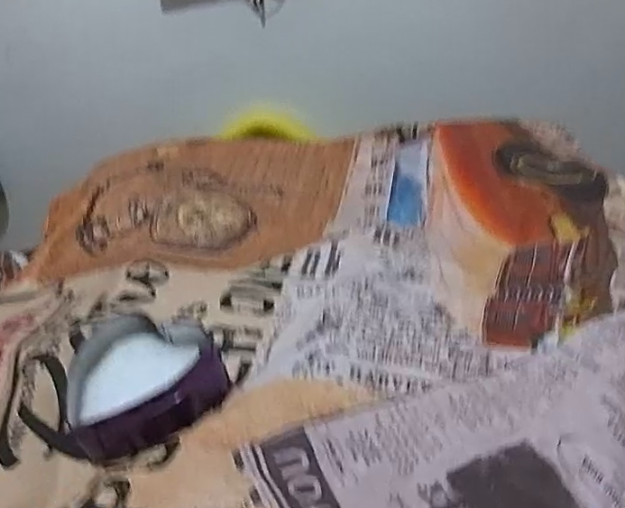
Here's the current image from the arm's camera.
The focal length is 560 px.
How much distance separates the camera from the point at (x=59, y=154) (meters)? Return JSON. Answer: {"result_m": 1.563}
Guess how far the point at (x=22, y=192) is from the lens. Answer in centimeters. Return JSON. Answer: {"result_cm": 162.8}
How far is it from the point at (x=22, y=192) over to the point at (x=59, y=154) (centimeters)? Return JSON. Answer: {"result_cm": 20.2}
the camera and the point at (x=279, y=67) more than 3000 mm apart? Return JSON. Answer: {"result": false}
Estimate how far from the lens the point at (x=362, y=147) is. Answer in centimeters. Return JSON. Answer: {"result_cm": 83.7}
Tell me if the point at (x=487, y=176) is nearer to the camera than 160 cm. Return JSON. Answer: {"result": true}
